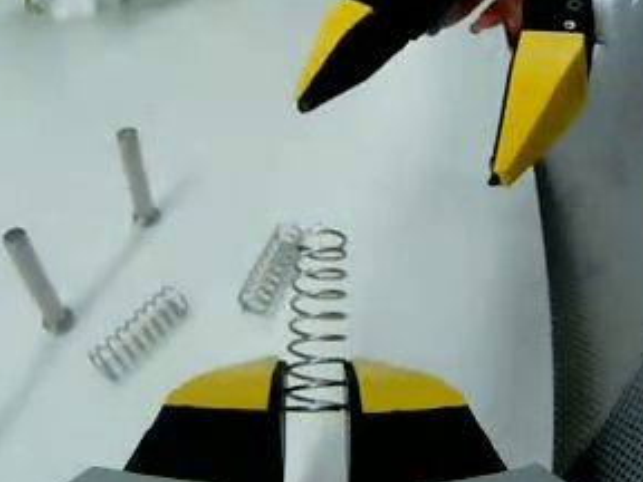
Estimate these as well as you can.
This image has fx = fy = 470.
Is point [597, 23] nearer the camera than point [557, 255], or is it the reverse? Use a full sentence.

Of point [597, 23] and point [557, 255], the one in front from the camera's view is point [597, 23].

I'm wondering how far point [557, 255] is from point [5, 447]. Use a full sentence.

Point [5, 447] and point [557, 255] sit about 0.306 metres from each other.

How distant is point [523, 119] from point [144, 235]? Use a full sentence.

Measured in 3D, the distance from point [144, 235] to point [523, 119] is 0.211 metres.

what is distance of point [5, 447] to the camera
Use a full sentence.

The camera depth at point [5, 447] is 0.157 metres.

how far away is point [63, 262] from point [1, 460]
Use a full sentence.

distance from point [1, 460] to point [63, 262] is roughly 0.121 metres

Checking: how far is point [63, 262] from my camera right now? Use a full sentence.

The z-distance from the camera to point [63, 262] is 0.237 metres.

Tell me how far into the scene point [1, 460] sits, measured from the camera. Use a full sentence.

The distance between the camera and point [1, 460] comes out to 0.153 metres.

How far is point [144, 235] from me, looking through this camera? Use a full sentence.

Point [144, 235] has a depth from the camera of 0.258 metres.

